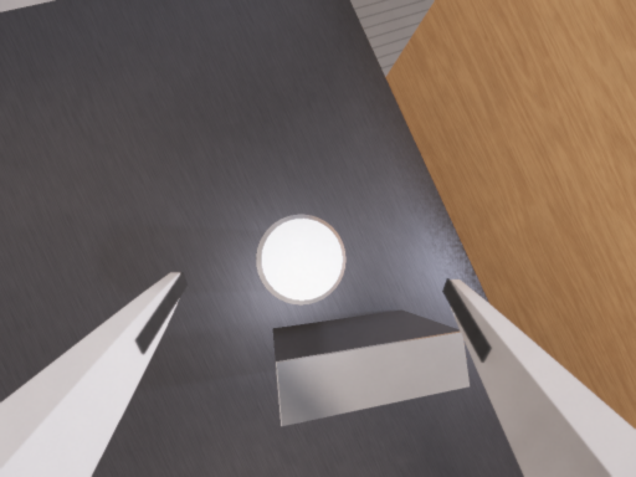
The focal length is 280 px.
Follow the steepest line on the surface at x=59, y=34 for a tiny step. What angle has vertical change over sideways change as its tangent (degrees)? Approx. 0°
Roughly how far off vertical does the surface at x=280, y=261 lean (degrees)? Approx. 90°
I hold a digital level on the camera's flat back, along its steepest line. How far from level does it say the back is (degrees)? Approx. 12°
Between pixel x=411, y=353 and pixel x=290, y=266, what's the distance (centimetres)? Approx. 12.3 cm
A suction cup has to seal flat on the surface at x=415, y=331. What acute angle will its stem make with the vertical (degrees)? Approx. 90°
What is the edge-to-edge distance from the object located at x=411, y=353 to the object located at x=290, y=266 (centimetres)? Approx. 4.0 cm
